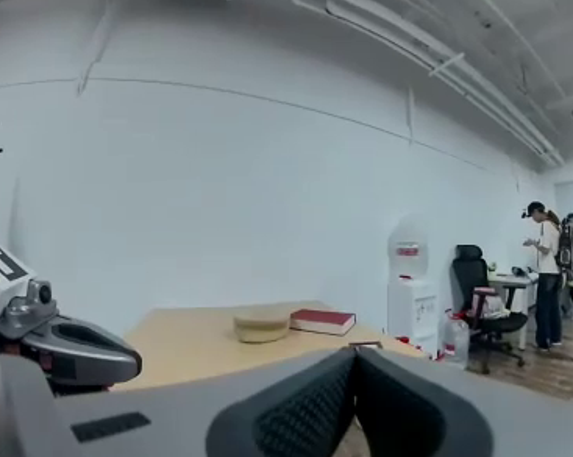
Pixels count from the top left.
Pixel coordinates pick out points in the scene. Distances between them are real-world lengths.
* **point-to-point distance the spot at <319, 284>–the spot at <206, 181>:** 3.3 ft
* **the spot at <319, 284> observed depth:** 5.3 ft
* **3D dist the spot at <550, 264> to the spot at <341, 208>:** 7.5 ft
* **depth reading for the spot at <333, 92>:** 5.8 ft
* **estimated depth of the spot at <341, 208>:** 5.6 ft
